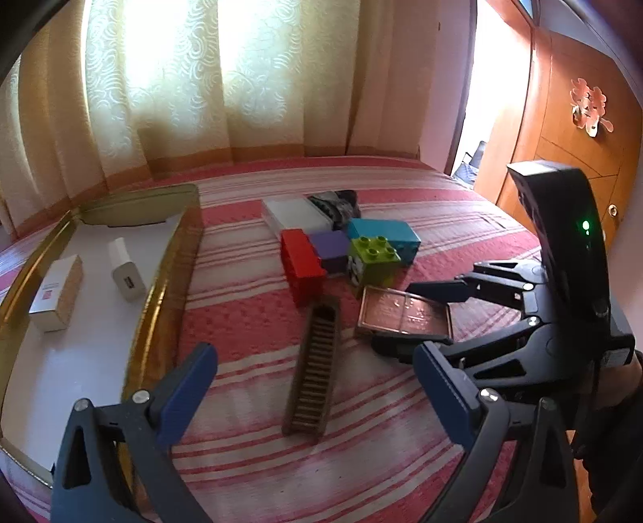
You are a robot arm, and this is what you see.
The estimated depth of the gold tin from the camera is 6.4in.
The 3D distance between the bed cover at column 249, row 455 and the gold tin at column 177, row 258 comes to 5.5in.
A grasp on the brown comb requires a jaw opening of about 1.0in.
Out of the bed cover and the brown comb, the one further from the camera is the brown comb.
